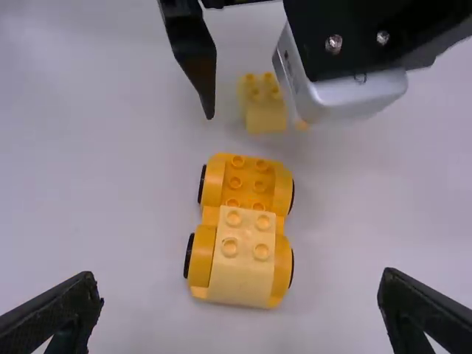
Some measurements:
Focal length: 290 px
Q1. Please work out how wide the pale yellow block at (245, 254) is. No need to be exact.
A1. 3 centimeters

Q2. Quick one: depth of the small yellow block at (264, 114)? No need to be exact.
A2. 23 centimeters

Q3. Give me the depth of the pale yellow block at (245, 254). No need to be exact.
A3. 15 centimeters

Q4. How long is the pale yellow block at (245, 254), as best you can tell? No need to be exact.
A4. 5 centimeters

